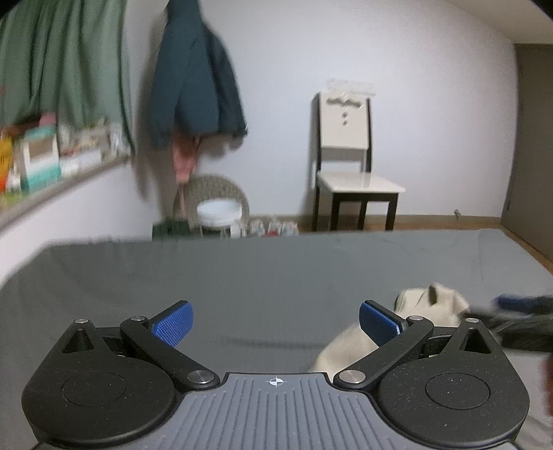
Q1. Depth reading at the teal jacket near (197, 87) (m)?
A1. 1.03 m.

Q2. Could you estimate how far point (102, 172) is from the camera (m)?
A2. 0.90 m.

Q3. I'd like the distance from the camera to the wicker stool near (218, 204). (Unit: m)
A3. 1.44 m.

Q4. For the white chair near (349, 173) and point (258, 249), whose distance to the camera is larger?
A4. The white chair near (349, 173).

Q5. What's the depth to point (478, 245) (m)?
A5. 0.56 m.

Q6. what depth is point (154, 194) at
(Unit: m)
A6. 1.47 m.

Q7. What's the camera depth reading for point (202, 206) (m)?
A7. 1.39 m.

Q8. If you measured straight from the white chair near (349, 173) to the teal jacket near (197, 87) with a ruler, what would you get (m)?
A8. 1.00 m.

